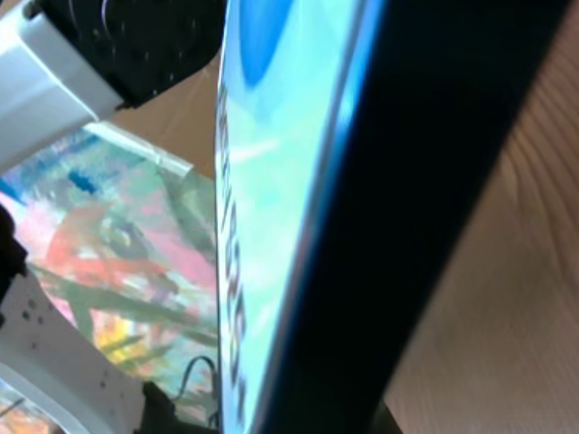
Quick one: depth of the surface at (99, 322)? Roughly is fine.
131 cm.

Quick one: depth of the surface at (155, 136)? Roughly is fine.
96 cm.

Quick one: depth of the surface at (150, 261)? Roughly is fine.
118 cm.

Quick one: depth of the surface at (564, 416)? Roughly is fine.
29 cm.

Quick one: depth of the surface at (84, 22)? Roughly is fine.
22 cm.

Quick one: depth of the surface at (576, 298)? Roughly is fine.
32 cm.

